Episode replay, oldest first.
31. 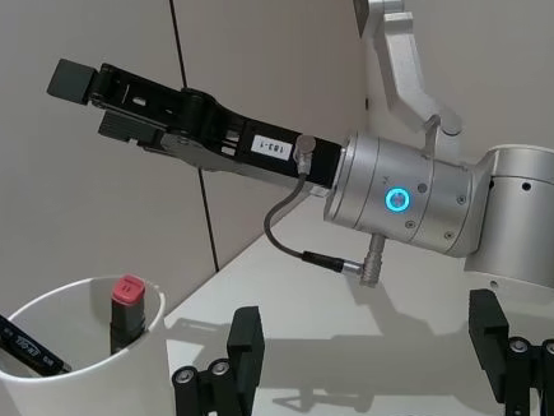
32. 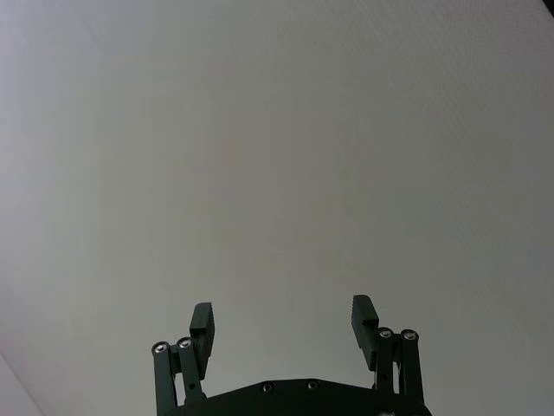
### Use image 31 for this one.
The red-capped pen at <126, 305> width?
1.5 centimetres

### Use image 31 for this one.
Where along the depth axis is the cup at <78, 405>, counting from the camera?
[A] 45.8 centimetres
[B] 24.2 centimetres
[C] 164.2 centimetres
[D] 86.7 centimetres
[B]

